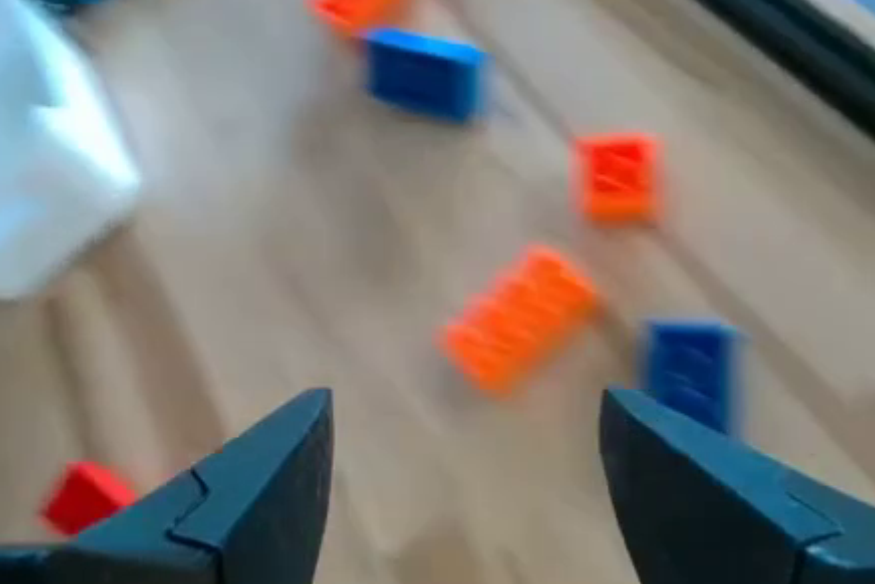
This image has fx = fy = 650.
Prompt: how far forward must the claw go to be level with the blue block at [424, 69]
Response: Approximately 26.2 cm.

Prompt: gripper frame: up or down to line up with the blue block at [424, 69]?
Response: Move the gripper up.

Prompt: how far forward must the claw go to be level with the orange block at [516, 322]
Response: Approximately 16.8 cm.

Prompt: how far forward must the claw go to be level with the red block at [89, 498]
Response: Approximately 17.2 cm.

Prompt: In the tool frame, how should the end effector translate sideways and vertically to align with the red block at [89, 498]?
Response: Move 17.2 cm left and 14.9 cm down.

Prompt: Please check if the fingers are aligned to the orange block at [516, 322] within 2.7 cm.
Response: No

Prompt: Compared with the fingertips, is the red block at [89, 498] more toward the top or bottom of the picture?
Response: The red block at [89, 498] is closer to the bottom edge than the fingertips.

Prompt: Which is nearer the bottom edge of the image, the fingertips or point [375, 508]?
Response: Point [375, 508] is closer to the bottom edge than the fingertips.

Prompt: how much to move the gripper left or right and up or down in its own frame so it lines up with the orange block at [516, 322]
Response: Shift 3.5 cm right and 5.2 cm down.

